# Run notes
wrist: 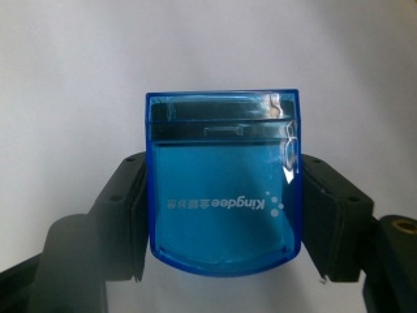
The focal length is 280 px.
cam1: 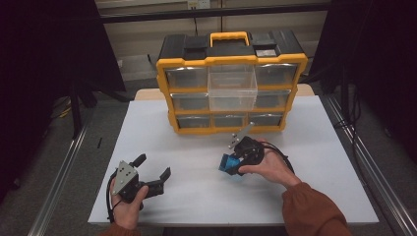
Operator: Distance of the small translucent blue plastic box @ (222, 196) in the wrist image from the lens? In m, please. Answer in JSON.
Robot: {"result_m": 0.082}
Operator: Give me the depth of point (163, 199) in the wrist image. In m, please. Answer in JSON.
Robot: {"result_m": 0.082}
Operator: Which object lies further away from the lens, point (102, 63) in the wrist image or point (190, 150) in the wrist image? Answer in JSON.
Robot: {"result": "point (102, 63) in the wrist image"}
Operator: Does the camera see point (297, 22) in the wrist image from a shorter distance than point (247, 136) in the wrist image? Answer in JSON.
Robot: {"result": false}
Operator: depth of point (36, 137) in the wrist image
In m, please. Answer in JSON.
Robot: {"result_m": 0.155}
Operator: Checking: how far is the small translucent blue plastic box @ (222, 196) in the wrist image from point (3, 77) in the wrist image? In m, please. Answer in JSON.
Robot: {"result_m": 0.168}
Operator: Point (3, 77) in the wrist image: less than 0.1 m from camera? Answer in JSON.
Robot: {"result": false}
